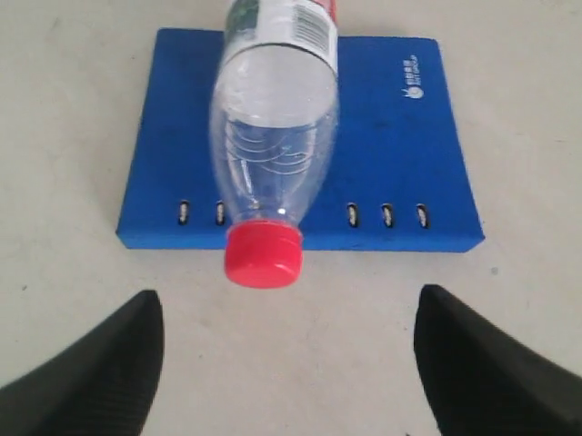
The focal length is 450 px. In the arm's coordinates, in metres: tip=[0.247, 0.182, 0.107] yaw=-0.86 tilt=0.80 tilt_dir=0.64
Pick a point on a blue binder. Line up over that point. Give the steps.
Blue binder: pixel (382, 136)
Where the gripper would land: (268, 364)
Gap right in the image ≈ 0.062 m
Gap up in the image ≈ 0.125 m
Image right, in the arm's axes = (cos(yaw), sin(yaw)) = (cos(-0.86), sin(-0.86)) = (0.652, -0.758)
Image up, in the arm's axes = (-sin(yaw), cos(yaw)) = (0.758, 0.652)
Move = gap right * image right + gap up * image up = 0.062 * (0.652, -0.758) + 0.125 * (0.758, 0.652) = (0.135, 0.035) m
Goal = tip + move = (0.247, 0.182) + (0.135, 0.035) = (0.382, 0.217) m
Length of the move = sqrt(0.135^2 + 0.035^2) = 0.139 m
Already lined up (within 0.02 m)? 0.139 >= 0.02, so no
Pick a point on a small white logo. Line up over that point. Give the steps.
Small white logo: pixel (411, 79)
Where the gripper would land: (268, 364)
Gap right in the image ≈ 0.084 m
Gap up in the image ≈ 0.171 m
Image right, in the arm's axes = (cos(yaw), sin(yaw)) = (cos(-0.86), sin(-0.86)) = (0.652, -0.758)
Image up, in the arm's axes = (-sin(yaw), cos(yaw)) = (0.758, 0.652)
Move = gap right * image right + gap up * image up = 0.084 * (0.652, -0.758) + 0.171 * (0.758, 0.652) = (0.184, 0.048) m
Goal = tip + move = (0.247, 0.182) + (0.184, 0.048) = (0.431, 0.230) m
Length of the move = sqrt(0.184^2 + 0.048^2) = 0.190 m
Already lined up (within 0.02 m)? 0.190 >= 0.02, so no
